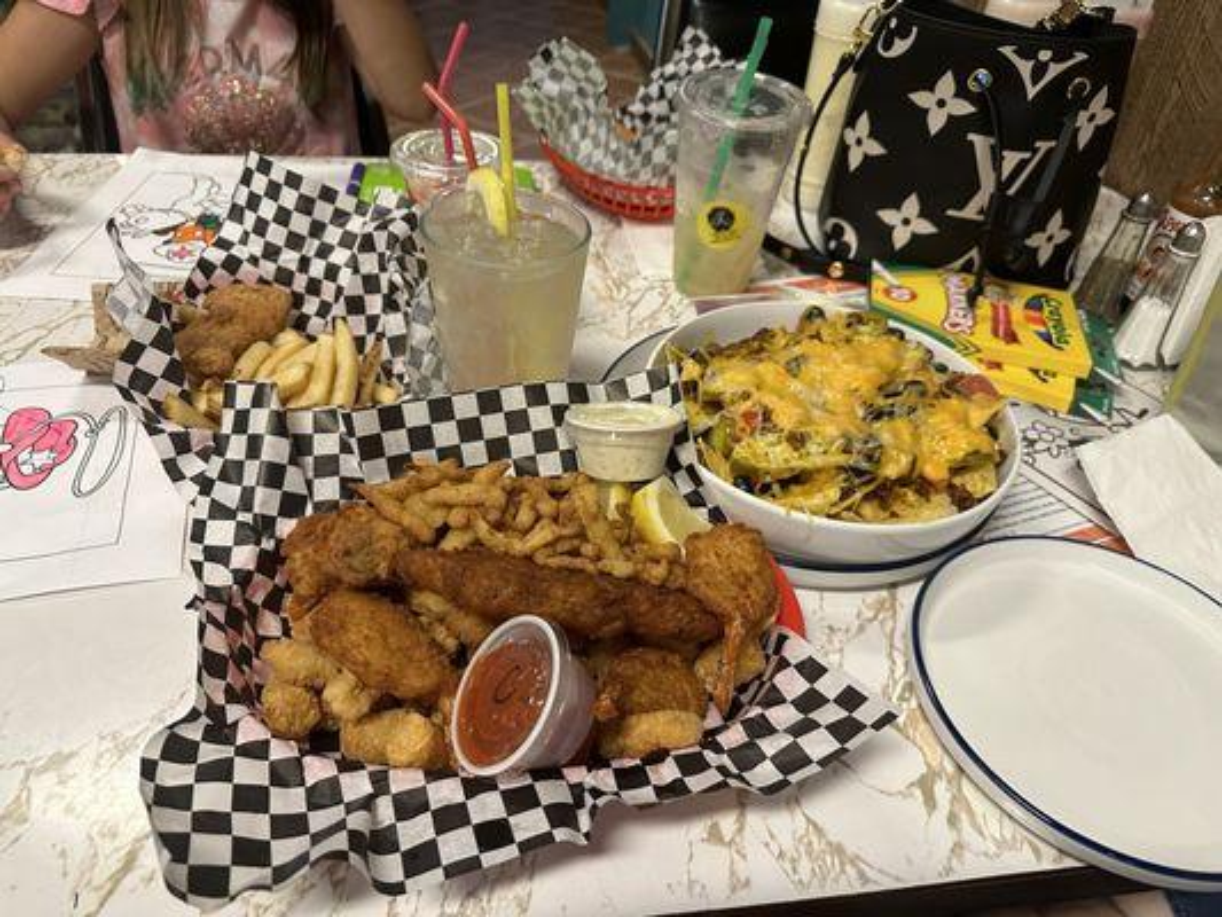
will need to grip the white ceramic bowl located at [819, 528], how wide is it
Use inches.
7.0 in.

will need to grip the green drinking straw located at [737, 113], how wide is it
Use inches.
0.3 in.

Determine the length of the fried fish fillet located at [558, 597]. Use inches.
6.0 in.

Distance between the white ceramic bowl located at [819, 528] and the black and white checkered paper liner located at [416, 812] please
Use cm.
23.6 cm.

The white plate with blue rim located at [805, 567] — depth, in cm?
60.3 cm.

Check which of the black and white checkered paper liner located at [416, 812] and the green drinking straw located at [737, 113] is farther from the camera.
The green drinking straw.

